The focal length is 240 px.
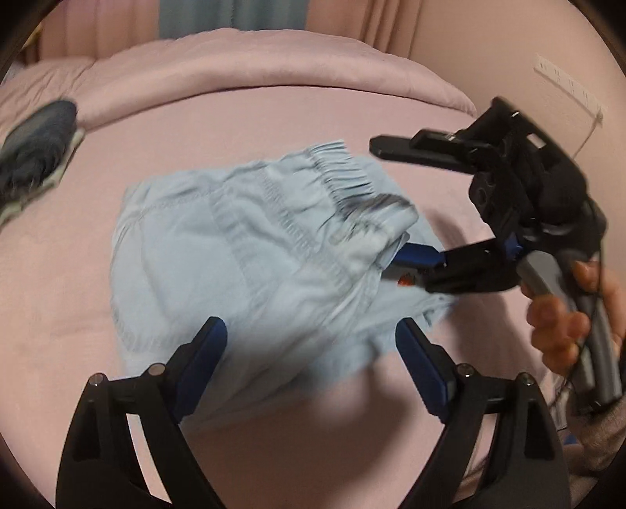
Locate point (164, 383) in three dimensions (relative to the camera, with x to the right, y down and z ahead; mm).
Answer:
(-50, 43, 62)

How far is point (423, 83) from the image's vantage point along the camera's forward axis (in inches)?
17.28

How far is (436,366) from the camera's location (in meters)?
0.07

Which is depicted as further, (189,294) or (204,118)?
(204,118)

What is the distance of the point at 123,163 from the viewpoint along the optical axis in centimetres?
22.9

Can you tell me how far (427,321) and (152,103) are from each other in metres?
0.53

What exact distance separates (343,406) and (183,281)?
143 mm

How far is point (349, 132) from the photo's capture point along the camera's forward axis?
313mm

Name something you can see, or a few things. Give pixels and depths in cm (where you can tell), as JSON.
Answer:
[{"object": "pink bed", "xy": [274, 118], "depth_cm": 30.7}, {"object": "gathered waistband", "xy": [337, 172]}]

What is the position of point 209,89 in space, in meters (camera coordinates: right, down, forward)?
(-0.187, -0.301, 0.332)

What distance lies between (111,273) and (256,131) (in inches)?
9.56

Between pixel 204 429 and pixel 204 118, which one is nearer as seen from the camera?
pixel 204 429

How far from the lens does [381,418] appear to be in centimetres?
13.5

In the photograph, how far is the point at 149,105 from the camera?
11.86 inches

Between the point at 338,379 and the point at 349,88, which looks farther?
the point at 349,88

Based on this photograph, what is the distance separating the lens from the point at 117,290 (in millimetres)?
147

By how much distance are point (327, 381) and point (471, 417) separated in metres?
0.11

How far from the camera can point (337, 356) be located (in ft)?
0.51
